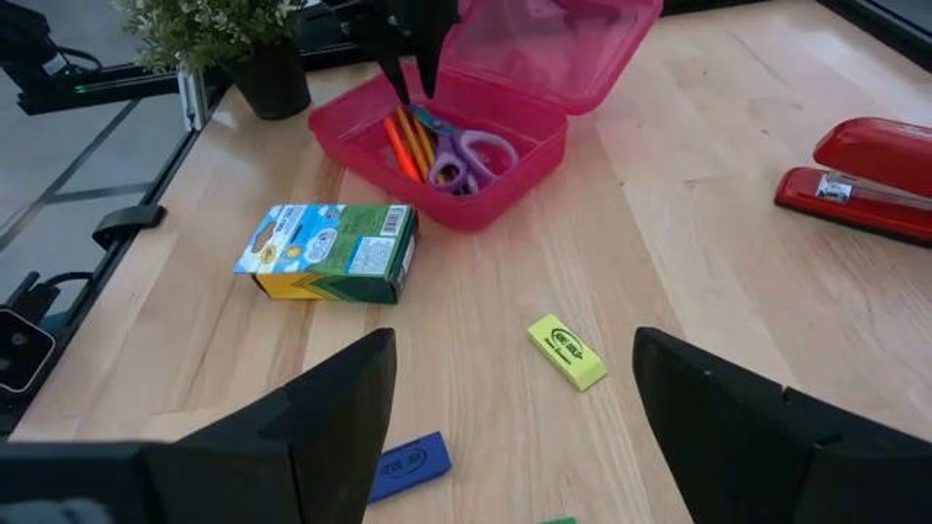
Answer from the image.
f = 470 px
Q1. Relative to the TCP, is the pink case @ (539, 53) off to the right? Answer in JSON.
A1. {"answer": true}

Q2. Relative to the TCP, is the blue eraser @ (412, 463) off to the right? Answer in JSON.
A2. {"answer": false}

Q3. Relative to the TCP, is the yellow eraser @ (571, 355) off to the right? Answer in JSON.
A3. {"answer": true}

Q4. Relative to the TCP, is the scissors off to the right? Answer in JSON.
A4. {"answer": false}

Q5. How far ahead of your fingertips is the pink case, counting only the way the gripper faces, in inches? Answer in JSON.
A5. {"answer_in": 15.1}

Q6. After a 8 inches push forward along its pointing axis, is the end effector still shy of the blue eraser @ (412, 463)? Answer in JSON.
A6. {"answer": false}

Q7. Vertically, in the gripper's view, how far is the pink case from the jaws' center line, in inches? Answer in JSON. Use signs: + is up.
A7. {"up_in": 3.3}

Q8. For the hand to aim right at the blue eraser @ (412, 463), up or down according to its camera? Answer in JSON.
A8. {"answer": "down"}

